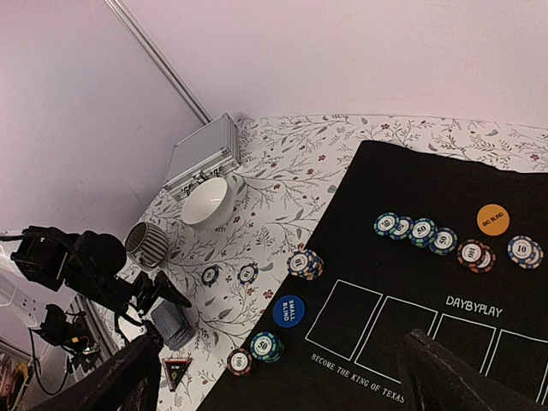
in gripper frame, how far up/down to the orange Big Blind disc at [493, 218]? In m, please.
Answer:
Down: 0.066 m
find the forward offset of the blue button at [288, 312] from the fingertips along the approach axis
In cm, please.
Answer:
~22.9 cm
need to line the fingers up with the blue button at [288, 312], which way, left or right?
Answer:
Right
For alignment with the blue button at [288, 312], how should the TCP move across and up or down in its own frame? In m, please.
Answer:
Right: 0.017 m, then down: 0.219 m
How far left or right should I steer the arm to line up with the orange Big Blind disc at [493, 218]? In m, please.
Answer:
Right: 0.294 m
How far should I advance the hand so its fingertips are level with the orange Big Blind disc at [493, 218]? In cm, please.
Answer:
~21.7 cm
